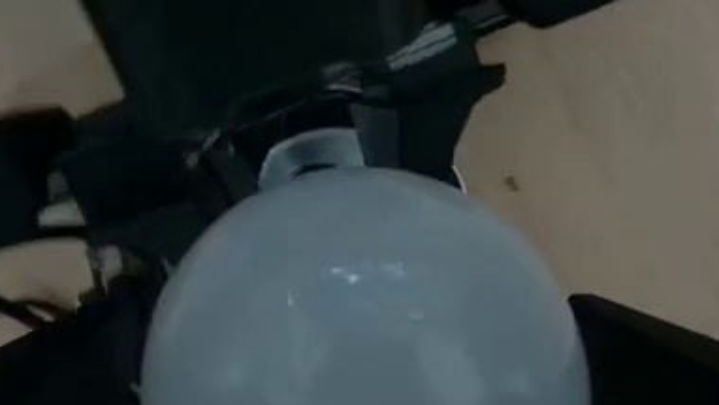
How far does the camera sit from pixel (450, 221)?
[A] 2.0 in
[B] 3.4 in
[B]
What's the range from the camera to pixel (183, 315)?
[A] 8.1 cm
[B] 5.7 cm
[A]
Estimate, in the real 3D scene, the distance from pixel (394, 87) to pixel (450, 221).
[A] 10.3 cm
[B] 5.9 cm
[B]
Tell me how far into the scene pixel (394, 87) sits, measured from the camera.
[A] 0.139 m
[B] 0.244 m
[A]
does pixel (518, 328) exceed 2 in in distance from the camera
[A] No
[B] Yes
[B]
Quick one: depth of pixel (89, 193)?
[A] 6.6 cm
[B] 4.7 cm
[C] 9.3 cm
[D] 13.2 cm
[D]
